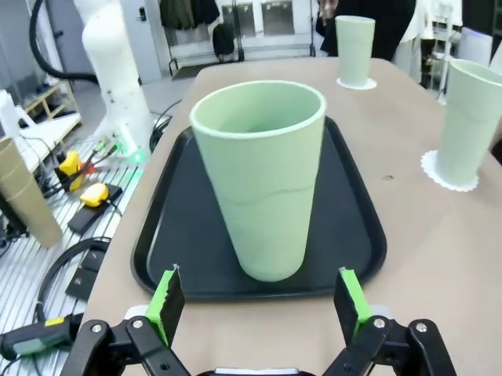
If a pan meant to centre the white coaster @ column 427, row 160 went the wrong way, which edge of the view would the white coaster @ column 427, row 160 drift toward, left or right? right
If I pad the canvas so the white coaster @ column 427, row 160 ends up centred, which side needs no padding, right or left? left
